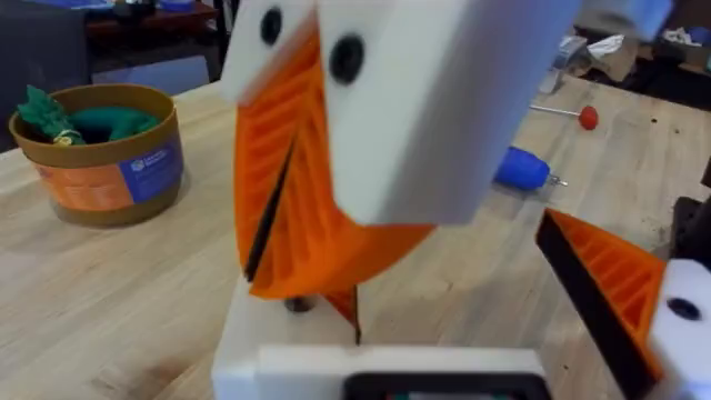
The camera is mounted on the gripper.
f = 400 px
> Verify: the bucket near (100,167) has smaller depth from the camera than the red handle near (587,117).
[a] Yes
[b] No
[a]
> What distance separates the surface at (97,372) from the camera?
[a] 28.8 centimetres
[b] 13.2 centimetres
[a]
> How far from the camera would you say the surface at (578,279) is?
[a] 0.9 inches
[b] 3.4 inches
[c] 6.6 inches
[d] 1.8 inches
[c]
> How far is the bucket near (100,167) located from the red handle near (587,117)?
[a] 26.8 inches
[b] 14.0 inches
[a]
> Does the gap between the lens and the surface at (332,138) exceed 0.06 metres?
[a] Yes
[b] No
[a]
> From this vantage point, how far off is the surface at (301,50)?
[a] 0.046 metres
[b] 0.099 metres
[b]
